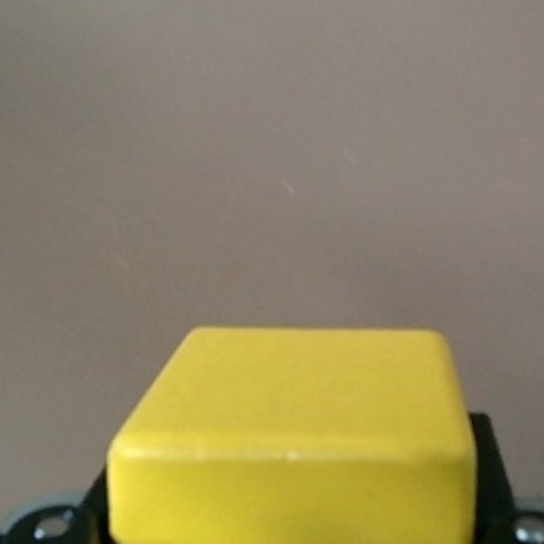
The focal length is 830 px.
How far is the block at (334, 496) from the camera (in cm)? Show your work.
Physical span ≈ 5.3 cm
Opposite edges: (107, 496), (476, 496)
Span in pixels = 476 - 107 = 369 px
Distance = focal length × physical span / span in pixels = 830 × 5.3 / 369 = 11.9 cm
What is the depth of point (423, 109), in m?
0.401
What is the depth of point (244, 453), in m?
0.118
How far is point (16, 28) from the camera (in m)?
0.407
